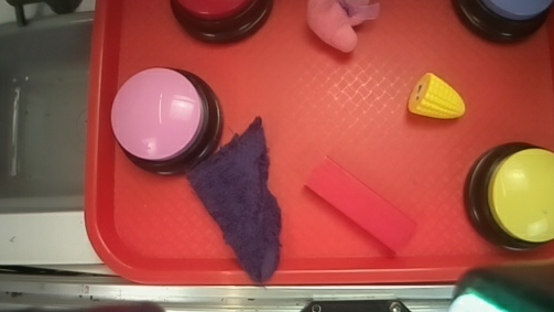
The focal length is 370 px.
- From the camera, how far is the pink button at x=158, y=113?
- 10.5 inches.
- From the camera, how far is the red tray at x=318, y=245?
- 11.6 inches.
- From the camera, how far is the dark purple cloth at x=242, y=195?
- 11.2 inches.
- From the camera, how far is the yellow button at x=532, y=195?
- 10.4 inches.
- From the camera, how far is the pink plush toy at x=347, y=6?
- 11.0 inches.
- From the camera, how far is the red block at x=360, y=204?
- 11.3 inches.
